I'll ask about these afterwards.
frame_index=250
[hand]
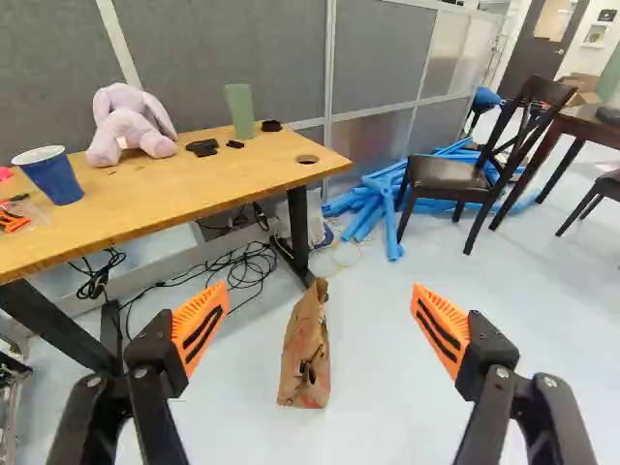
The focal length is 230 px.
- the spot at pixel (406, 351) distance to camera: 99 cm
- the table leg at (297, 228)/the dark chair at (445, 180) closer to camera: the table leg
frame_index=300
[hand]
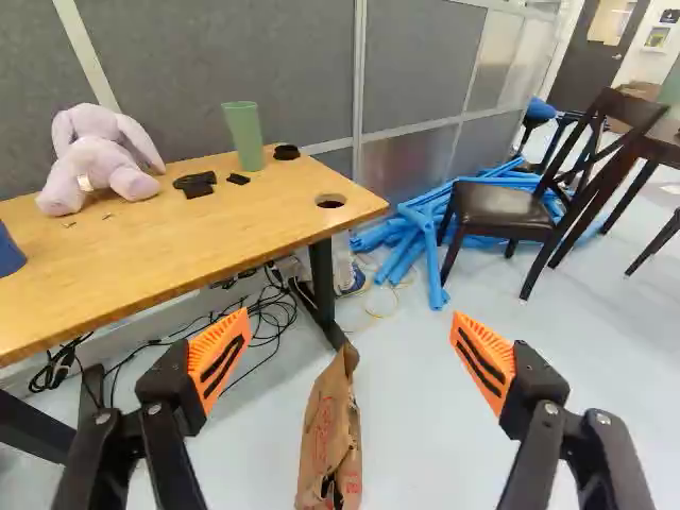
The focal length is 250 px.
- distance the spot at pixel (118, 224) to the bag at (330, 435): 68 cm
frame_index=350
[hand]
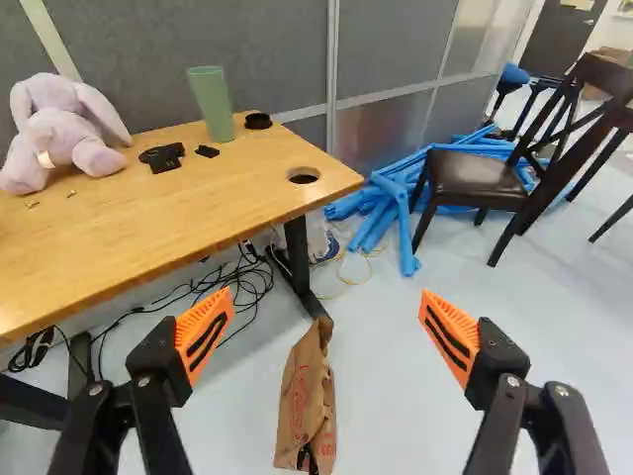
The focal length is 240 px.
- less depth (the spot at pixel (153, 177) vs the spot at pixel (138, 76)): the spot at pixel (153, 177)
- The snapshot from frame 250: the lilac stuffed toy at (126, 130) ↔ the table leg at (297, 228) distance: 65 cm
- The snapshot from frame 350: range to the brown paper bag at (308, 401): 61 cm
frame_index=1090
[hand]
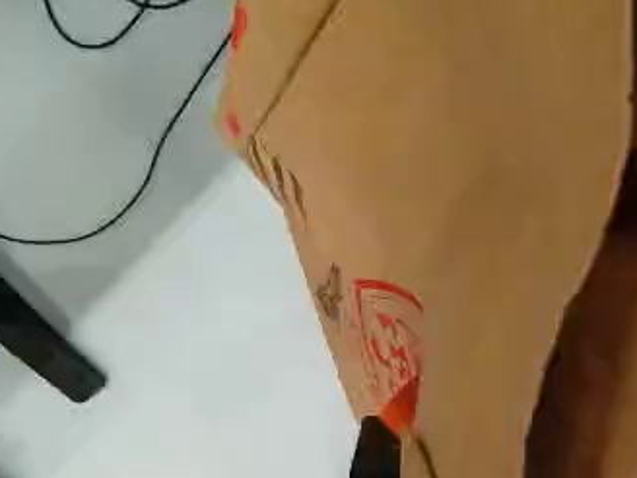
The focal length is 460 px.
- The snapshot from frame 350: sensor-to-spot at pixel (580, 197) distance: 177 cm
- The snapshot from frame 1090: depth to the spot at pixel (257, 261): 84 cm
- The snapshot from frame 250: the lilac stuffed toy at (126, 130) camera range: 68 cm
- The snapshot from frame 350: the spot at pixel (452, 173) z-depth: 110 cm
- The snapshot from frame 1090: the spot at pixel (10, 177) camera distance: 94 cm
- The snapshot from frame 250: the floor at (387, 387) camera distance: 88 cm
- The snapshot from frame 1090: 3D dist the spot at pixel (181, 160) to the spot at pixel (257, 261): 20 cm
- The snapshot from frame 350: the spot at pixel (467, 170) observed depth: 112 cm
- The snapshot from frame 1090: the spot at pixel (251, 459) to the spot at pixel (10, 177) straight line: 64 cm
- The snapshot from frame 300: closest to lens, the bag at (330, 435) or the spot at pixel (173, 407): the spot at pixel (173, 407)
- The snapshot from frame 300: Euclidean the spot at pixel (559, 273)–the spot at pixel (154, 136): 201 cm
